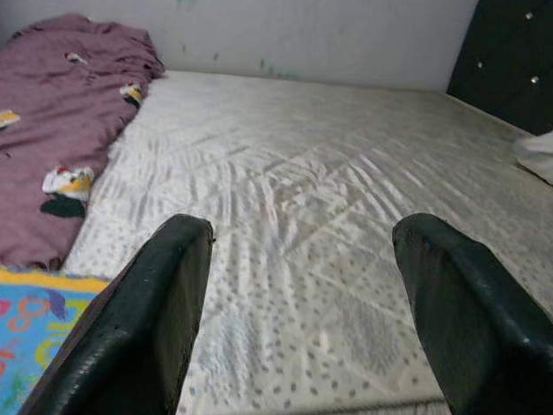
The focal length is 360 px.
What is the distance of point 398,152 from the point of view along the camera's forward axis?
2.884 ft

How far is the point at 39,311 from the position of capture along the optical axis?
34.4 centimetres

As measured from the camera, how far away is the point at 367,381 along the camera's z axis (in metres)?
0.346

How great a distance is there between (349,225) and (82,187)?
1.372ft

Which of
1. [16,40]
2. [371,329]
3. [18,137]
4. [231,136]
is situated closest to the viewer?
[371,329]

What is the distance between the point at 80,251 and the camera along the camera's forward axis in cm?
45.5

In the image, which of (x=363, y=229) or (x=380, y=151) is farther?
(x=380, y=151)

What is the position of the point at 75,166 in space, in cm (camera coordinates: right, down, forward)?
(-33.2, -6.9, 58.8)

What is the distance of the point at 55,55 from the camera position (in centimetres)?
103.1

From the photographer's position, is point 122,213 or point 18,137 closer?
point 122,213

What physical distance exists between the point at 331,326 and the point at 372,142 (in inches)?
24.75

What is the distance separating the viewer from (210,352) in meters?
0.353

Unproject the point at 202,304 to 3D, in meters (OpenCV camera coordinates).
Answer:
(-0.020, 0.026, 0.096)

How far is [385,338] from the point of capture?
390 mm

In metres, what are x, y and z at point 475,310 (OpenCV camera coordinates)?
(0.036, 0.019, 0.065)

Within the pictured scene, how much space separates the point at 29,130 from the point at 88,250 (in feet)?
1.236

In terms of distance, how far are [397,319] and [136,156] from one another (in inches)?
21.57

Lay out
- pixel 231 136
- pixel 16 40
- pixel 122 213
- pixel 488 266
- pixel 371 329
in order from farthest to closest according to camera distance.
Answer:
pixel 16 40, pixel 231 136, pixel 122 213, pixel 371 329, pixel 488 266

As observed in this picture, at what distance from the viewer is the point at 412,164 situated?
0.829 m

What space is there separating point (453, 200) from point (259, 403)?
0.556 metres

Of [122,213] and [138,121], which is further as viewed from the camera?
[138,121]

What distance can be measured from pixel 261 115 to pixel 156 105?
287 mm

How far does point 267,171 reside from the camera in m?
0.706
